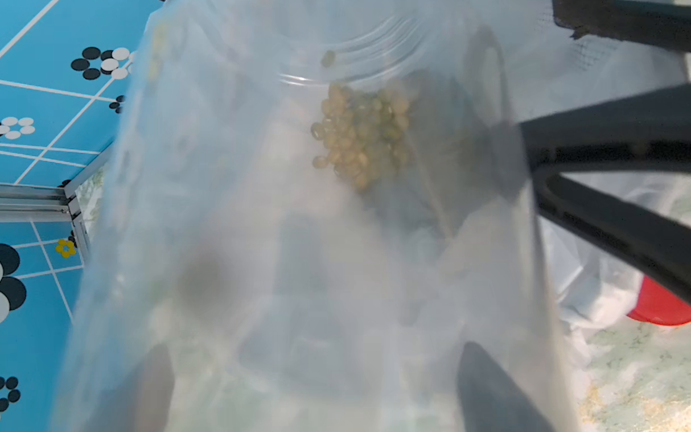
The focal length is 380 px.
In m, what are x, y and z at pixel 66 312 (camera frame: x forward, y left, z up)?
(0.536, 0.399, -0.127)

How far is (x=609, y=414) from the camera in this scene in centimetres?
37.5

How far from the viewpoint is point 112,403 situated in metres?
0.07

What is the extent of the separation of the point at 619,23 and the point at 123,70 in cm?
53.2

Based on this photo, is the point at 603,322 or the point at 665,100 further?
the point at 603,322

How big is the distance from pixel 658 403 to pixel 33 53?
677 millimetres

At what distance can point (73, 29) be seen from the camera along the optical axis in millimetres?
378

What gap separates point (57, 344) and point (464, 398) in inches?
23.59

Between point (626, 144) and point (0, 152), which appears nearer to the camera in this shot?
point (626, 144)

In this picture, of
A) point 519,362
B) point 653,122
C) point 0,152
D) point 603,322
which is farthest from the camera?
point 0,152

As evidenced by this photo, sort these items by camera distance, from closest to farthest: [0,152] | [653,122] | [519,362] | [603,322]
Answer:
[653,122]
[519,362]
[603,322]
[0,152]

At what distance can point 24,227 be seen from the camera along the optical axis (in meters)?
0.53

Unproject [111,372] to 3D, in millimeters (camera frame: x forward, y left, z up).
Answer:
(168, 101, -62)

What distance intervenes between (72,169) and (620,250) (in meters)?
0.69

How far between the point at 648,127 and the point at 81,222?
0.68m

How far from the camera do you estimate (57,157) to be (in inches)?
20.71

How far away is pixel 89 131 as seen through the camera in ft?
1.70

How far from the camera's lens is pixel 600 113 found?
0.230 ft

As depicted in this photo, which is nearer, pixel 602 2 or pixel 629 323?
pixel 602 2

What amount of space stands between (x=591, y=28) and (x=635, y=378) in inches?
13.39

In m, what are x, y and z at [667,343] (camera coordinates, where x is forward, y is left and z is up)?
(0.362, -0.261, -0.093)

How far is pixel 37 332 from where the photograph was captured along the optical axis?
49.5 centimetres

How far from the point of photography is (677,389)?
0.36 m
